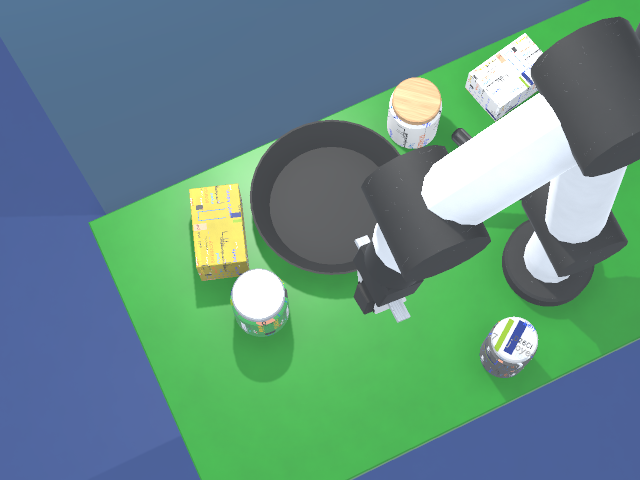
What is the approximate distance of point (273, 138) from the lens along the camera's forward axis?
2654 millimetres

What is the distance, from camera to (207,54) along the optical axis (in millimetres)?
2128

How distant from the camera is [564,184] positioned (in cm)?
118.9

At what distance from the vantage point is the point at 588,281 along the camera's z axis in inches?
62.89

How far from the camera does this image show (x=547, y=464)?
2438mm

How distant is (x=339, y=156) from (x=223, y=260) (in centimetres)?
25.7

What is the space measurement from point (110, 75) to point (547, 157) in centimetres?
119.2

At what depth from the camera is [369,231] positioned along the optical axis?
65.01 inches

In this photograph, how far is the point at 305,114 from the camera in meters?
2.610

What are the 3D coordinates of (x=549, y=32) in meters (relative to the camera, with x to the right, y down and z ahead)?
(0.361, -0.326, 1.751)

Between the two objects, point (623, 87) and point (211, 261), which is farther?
point (211, 261)

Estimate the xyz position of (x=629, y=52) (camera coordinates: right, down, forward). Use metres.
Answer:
(0.270, -0.164, 0.973)

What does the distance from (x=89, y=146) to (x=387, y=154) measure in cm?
82.4

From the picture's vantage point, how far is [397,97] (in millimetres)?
1608

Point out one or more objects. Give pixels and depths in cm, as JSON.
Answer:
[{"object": "box", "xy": [505, 77], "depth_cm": 167.1}, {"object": "pan", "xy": [318, 193], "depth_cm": 166.9}]

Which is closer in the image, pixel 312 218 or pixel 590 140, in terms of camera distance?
pixel 590 140

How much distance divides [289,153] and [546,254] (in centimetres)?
42.1

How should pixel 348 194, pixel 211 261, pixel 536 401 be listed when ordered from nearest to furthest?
pixel 211 261 → pixel 348 194 → pixel 536 401
